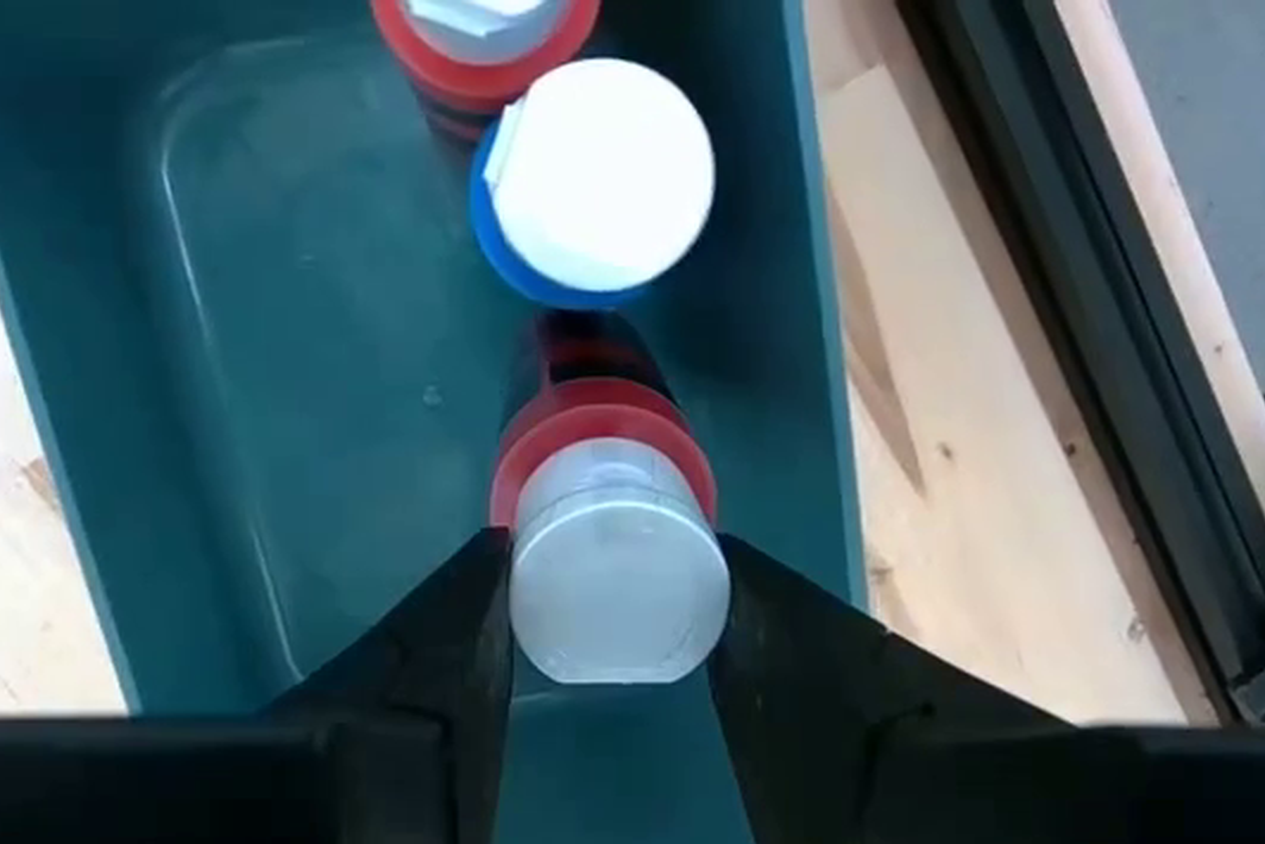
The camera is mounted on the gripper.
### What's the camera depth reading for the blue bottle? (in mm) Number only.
93

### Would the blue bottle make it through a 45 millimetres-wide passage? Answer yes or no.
yes

